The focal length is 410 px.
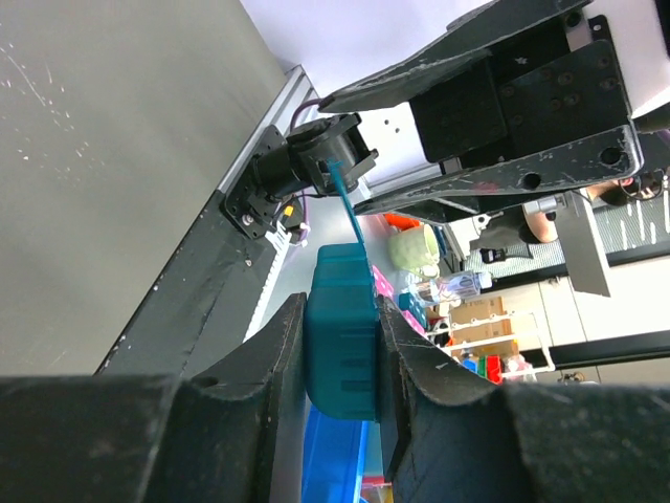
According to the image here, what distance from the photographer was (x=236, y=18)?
604 mm

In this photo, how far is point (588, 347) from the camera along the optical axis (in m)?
3.95

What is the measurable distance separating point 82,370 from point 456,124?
0.997 feet

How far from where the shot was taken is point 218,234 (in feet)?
1.48

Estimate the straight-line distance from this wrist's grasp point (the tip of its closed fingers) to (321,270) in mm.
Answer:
17

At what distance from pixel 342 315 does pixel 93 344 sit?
10.55 inches

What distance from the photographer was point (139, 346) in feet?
1.10

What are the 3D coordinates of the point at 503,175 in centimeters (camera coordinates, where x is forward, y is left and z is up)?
(18.6, -7.4, 3.5)

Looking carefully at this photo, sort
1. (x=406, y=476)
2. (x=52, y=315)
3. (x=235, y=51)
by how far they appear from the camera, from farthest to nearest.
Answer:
1. (x=235, y=51)
2. (x=52, y=315)
3. (x=406, y=476)

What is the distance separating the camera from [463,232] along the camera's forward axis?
142.8cm

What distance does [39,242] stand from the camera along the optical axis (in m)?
0.29

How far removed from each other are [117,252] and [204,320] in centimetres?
10.4

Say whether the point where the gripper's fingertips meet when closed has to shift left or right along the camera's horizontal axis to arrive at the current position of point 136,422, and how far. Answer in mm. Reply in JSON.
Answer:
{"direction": "left", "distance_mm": 18}

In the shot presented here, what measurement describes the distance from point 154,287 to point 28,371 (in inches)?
4.56

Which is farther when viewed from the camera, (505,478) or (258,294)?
(258,294)

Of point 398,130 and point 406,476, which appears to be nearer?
point 406,476

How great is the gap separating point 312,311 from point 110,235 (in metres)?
0.29

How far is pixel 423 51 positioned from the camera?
0.593ft

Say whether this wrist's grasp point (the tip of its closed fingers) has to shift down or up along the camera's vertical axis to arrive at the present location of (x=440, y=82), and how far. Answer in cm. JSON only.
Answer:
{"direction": "up", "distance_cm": 11.2}

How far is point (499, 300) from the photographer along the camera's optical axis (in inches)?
168.62

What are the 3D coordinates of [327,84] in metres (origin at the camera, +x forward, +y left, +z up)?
(0.771, 0.025, 0.317)

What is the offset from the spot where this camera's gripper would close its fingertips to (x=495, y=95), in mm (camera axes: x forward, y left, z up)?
(58, -78, 99)

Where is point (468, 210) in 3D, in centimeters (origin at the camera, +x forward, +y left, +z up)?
(21.9, -6.9, 2.3)

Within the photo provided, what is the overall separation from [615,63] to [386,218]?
748mm

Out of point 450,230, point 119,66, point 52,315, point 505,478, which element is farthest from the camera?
point 450,230

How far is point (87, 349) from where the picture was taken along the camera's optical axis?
11.82 inches

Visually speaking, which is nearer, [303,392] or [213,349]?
[303,392]
